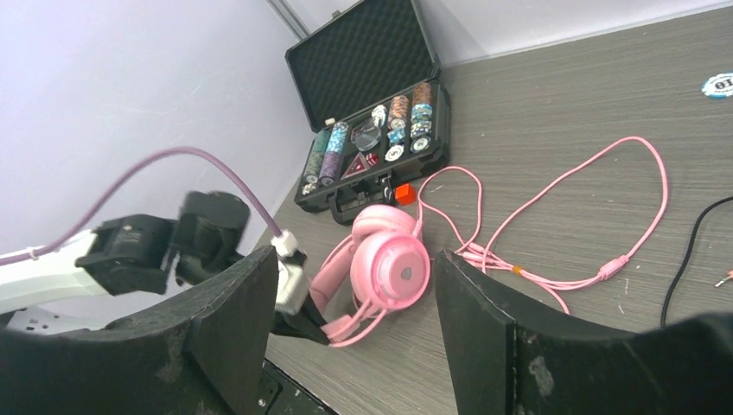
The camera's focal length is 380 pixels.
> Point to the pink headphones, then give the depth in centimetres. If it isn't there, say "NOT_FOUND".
(389, 259), 45.2 cm
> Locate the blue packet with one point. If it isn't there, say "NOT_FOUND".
NOT_FOUND
